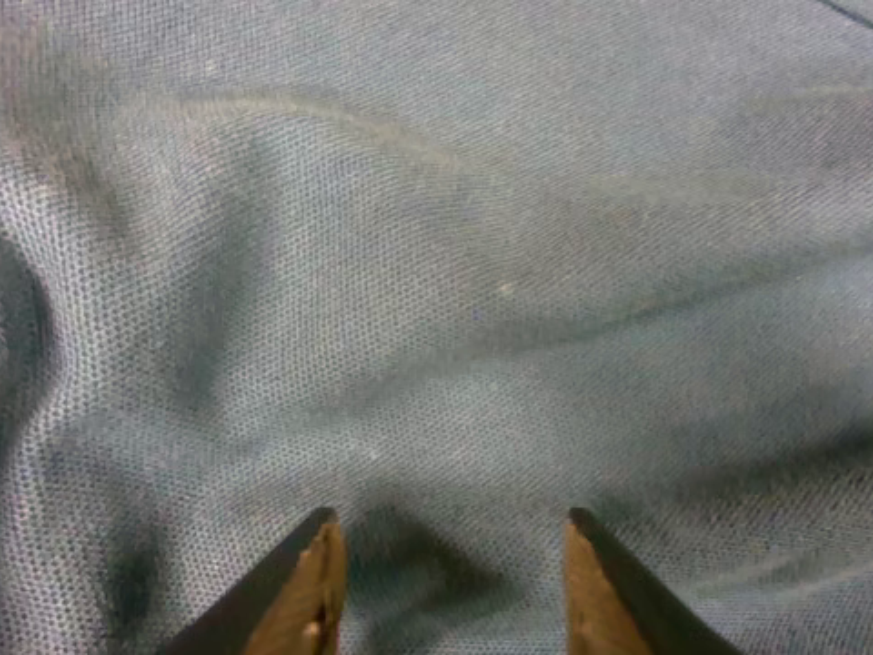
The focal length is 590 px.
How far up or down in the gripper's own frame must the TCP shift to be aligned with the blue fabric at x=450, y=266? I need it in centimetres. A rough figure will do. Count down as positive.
-3
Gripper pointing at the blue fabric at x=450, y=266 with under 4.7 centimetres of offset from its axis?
Yep.
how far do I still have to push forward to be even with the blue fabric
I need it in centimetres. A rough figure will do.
5
